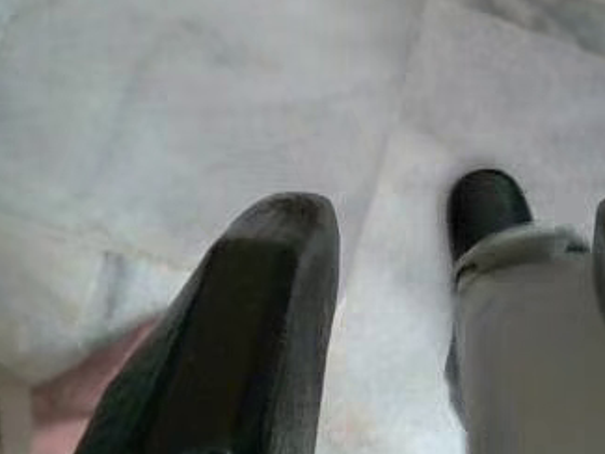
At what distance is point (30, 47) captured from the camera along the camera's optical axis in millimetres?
694

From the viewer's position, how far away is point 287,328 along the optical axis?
0.231 ft

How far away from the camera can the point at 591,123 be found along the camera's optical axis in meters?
0.61

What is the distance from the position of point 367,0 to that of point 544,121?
7.29 inches

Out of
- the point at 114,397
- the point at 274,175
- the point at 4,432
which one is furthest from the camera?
the point at 274,175

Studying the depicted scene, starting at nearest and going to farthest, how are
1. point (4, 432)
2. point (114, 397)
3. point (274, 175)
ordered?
point (114, 397)
point (4, 432)
point (274, 175)

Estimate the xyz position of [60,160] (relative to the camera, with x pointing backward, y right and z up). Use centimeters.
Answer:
(-69.0, -20.8, 5.9)

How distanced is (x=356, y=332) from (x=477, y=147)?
186 mm

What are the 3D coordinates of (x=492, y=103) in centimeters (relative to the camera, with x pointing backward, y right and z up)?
(-62.3, 16.1, 10.5)

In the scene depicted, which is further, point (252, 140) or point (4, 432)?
point (252, 140)

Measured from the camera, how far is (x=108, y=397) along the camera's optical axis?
69 mm

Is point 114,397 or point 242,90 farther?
point 242,90

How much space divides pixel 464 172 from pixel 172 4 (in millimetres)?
295

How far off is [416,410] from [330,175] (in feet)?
0.69

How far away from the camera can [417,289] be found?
636 millimetres

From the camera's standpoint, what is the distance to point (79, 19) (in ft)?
2.25

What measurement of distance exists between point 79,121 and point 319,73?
0.21 m

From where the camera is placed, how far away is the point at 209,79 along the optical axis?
666mm

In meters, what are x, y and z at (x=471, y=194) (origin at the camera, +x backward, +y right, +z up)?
(-0.610, 0.139, 0.027)

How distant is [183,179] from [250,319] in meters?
0.61

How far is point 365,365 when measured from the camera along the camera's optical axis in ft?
2.11

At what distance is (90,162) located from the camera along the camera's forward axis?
68.6cm

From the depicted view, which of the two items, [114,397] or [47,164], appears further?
[47,164]
